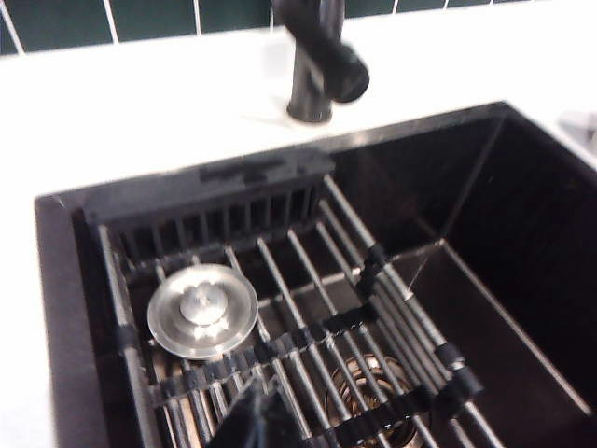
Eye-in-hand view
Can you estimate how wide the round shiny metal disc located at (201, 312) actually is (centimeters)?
8.5
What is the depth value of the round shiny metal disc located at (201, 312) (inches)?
13.2
